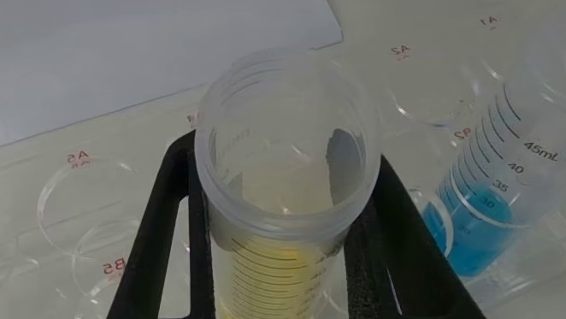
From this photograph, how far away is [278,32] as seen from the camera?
0.28 meters

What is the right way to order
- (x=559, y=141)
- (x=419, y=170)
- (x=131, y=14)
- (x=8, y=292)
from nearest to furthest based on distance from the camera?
(x=559, y=141) → (x=8, y=292) → (x=419, y=170) → (x=131, y=14)

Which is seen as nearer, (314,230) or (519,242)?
(314,230)

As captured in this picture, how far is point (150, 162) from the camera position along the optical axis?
237 mm

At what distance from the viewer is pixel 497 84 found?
10.98 inches

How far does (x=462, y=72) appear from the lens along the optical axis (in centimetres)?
28.1

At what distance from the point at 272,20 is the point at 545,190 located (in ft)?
0.57

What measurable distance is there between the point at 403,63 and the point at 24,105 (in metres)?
0.18

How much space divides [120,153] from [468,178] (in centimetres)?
14.3

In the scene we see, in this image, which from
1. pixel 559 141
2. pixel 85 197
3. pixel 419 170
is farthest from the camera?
pixel 419 170

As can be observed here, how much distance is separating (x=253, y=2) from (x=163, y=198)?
0.673 ft

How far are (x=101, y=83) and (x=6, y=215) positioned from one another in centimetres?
7.5

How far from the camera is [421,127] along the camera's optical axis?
261 mm

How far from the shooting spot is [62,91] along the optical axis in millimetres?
249

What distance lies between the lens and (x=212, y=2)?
0.29m

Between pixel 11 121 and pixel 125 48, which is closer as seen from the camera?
pixel 11 121

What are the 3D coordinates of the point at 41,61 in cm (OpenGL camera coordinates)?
(-11.7, 4.8, -25.6)

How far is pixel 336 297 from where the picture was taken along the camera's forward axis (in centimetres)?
21.2

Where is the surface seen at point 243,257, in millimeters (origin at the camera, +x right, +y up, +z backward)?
(-8, -20, -112)

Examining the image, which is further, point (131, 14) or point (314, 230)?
point (131, 14)

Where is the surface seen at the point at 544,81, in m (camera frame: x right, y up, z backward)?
(0.060, 0.018, -0.134)

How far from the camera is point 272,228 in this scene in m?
0.10

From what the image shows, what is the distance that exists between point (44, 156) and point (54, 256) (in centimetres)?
4.9
